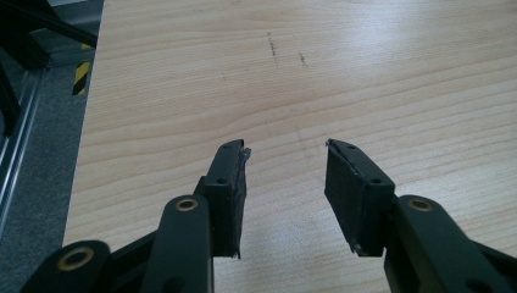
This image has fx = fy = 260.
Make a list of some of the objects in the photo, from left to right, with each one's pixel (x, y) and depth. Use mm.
black metal frame: [16, 42], 1002 mm
black metal frame: [24, 12], 940 mm

